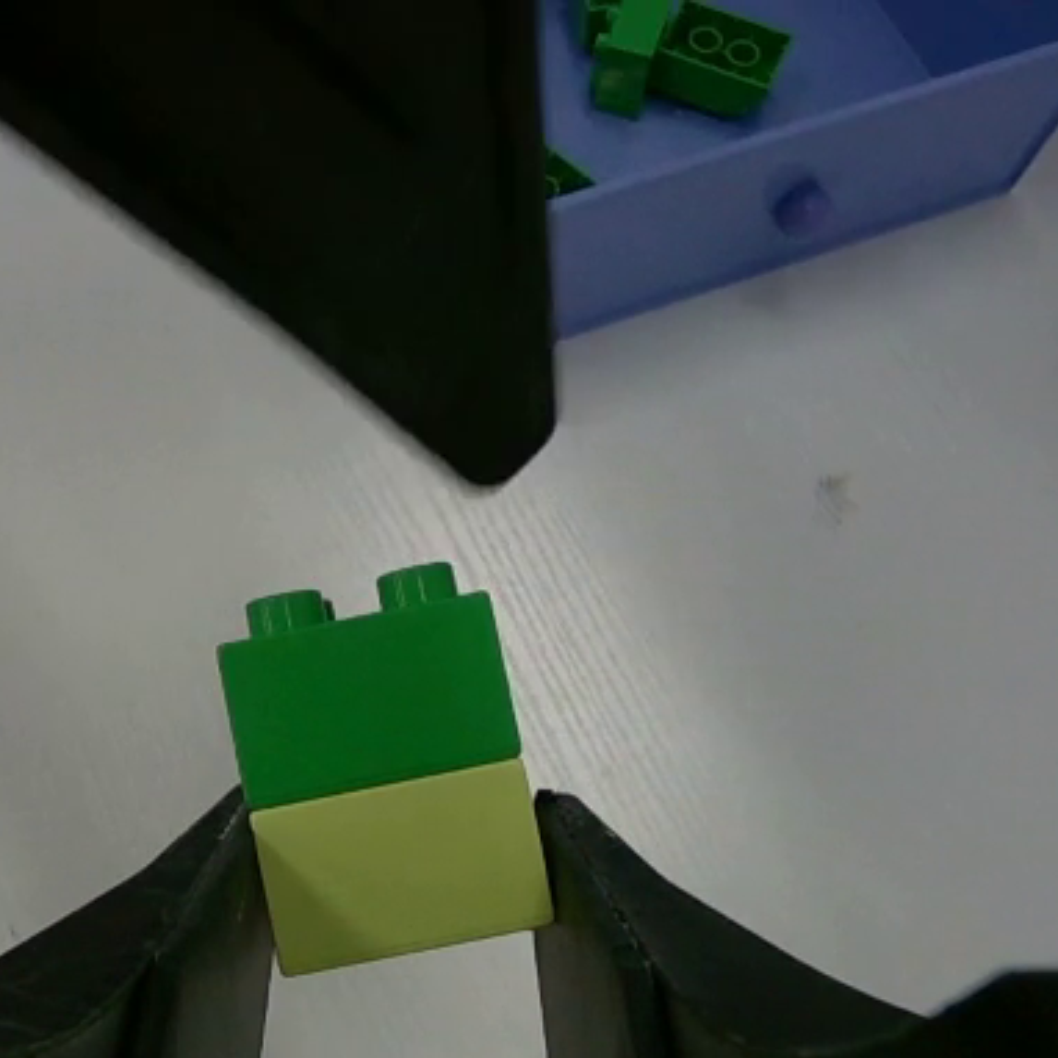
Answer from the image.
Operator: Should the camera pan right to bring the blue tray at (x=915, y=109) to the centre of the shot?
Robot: yes
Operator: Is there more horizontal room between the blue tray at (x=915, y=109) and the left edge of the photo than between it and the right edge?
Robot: yes
